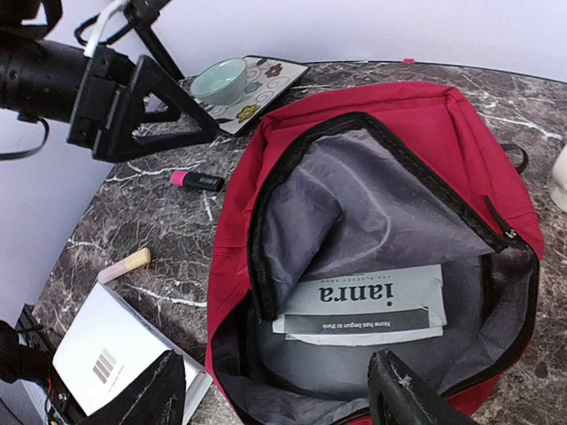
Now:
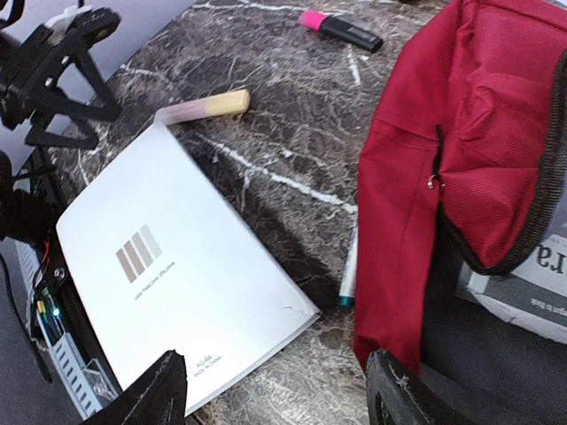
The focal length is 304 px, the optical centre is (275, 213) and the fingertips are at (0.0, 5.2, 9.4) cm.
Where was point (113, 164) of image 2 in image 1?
[79, 315]
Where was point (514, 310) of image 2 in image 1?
[315, 336]
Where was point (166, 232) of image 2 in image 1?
[116, 349]
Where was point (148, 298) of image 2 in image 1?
[115, 390]
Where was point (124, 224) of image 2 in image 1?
[93, 351]
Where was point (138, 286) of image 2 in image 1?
[109, 384]
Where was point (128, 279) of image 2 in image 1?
[102, 382]
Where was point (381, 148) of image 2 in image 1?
[220, 264]
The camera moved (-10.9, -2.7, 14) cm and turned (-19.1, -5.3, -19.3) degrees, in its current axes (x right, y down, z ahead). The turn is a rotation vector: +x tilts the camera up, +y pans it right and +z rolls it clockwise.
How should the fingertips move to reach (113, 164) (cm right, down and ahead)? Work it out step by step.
Match in image 1: (79, 315)
Lens distortion: too large to triangulate
Depth ≈ 25.5 cm
Right of the camera ≈ -15.1 cm
Down from the camera ≈ -4.6 cm
Offset = (right, down, depth) - fingertips = (-15.1, -4.6, 25.5) - (0.0, 5.2, 9.4) = (-15.1, -9.8, 16.1) cm
Between the fingers? no
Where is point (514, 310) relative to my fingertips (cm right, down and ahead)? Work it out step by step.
Match in image 1: (315, 336)
Lens distortion: too large to triangulate
Depth ≈ 13.7 cm
Right of the camera ≈ 14.4 cm
Down from the camera ≈ 5.8 cm
Offset = (right, down, depth) - fingertips = (14.4, 5.8, 13.7) - (0.0, 5.2, 9.4) = (14.4, 0.6, 4.3) cm
Between the fingers? no
